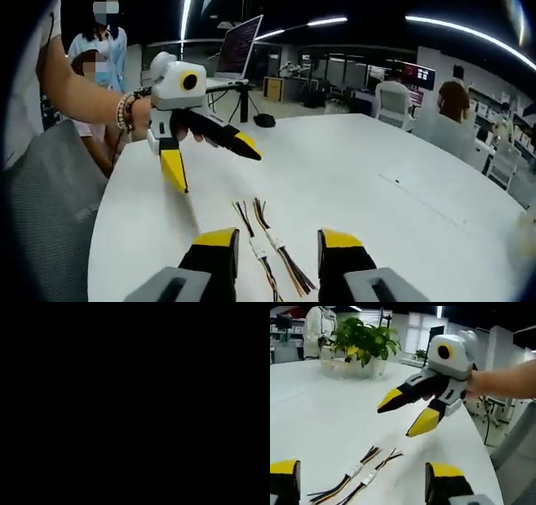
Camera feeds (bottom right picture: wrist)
the spot at pixel <428, 437> range from camera (inches):
14
deeper of the spot at pixel <289, 309> and the potted plant at <360, 347>:
spot at pixel <289, 309>
distance from camera to the spot at pixel <356, 320> (inches):
27
